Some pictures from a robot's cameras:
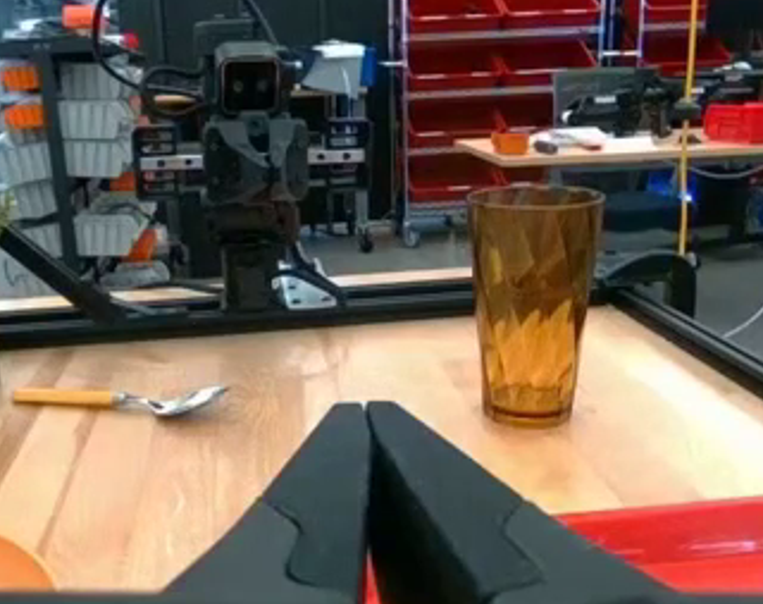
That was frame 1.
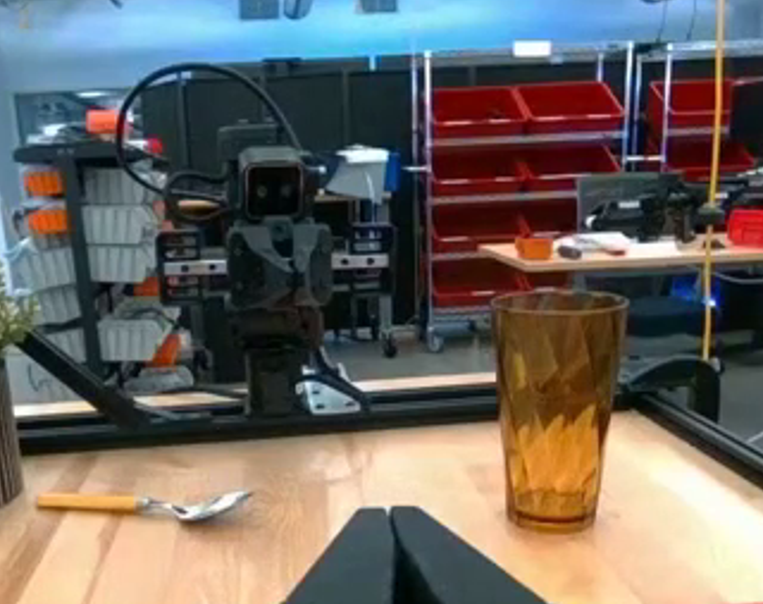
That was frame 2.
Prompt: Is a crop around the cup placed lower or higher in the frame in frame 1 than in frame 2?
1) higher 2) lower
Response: 1) higher

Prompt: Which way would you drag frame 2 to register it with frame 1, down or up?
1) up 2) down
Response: 1) up

